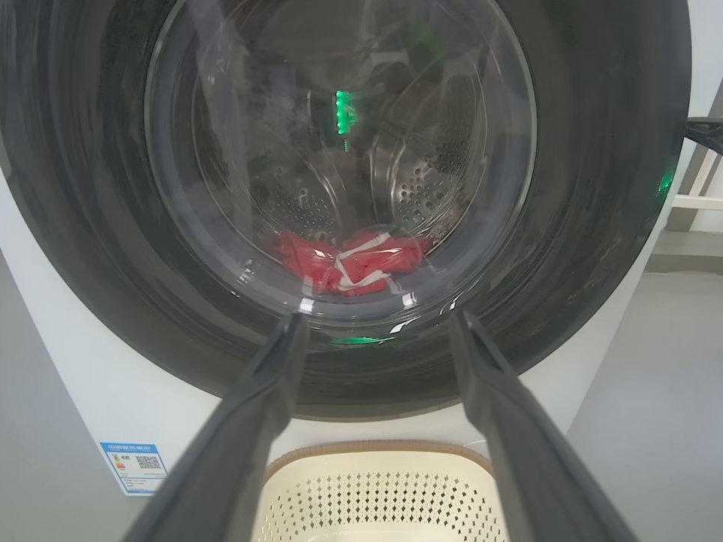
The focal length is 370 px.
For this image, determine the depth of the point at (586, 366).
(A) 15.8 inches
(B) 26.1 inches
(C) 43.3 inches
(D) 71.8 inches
A
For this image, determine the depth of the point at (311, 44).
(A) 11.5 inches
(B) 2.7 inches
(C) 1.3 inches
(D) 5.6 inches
A
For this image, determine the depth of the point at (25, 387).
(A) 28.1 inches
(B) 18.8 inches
A
